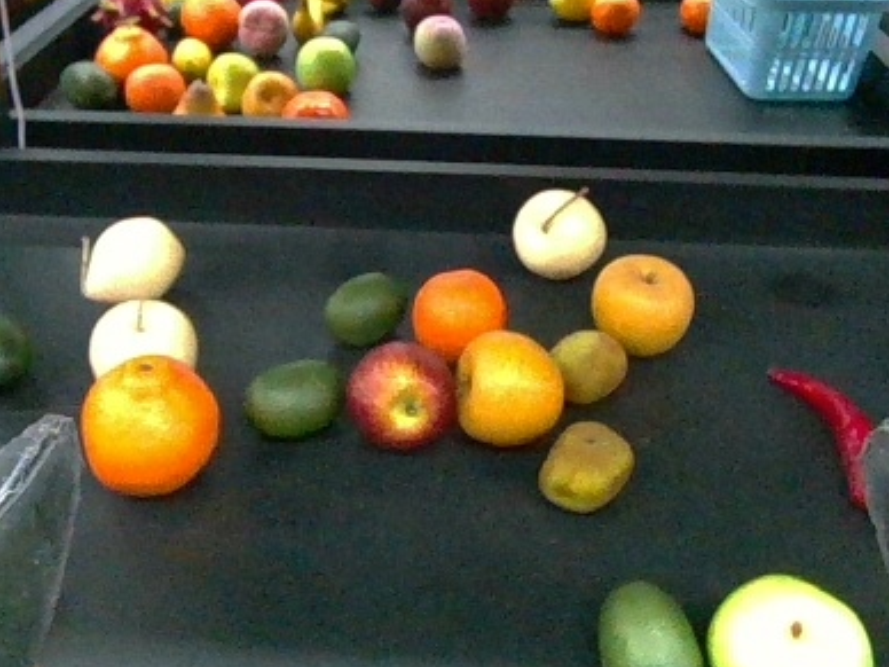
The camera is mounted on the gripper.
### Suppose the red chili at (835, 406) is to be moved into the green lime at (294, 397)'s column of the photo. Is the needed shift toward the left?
Yes.

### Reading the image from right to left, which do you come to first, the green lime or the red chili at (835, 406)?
The red chili.

